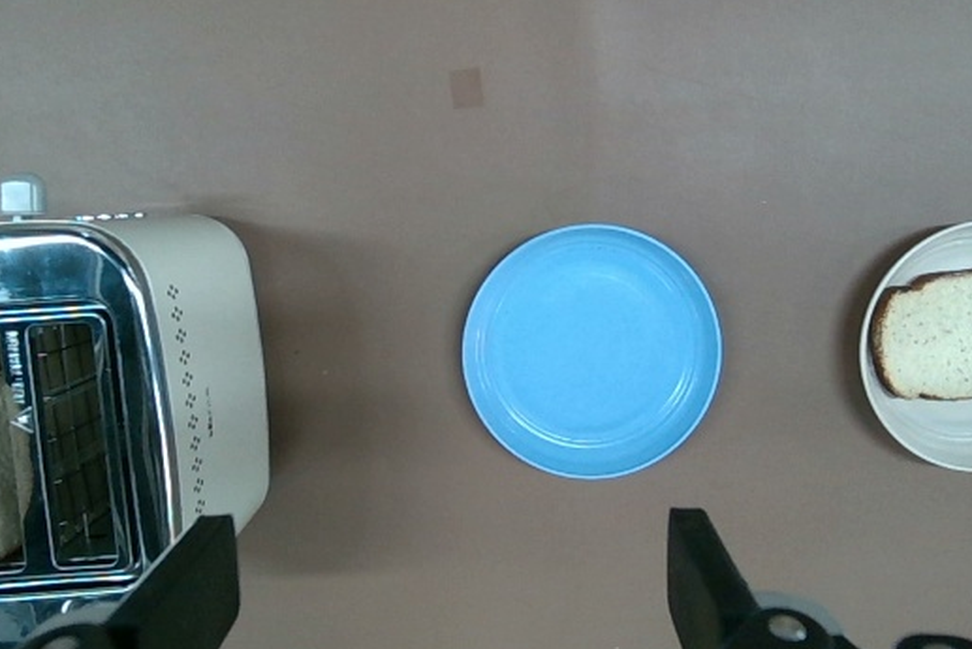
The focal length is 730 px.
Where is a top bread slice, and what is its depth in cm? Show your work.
Location: (963, 333)
Edge pixels: (952, 271), (966, 397)
Span in the image = sqrt((966 - 952)**2 + (397 - 271)**2) = 127 px
Actual span ~ 9.9 cm
Depth = focal length * actual span / span in the image = 730 * 9.9 / 127 = 56.9 cm
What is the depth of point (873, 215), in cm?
57.3
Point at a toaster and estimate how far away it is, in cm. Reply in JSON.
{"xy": [115, 324], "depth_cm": 39.5}
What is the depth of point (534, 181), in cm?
56.9
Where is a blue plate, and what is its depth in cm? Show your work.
Location: (593, 356)
Edge pixels: (463, 351), (721, 351)
Span in the image = 721 - 463 = 258 px
Actual span ~ 19.8 cm
Depth = focal length * actual span / span in the image = 730 * 19.8 / 258 = 56.0 cm
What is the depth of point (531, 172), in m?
0.569
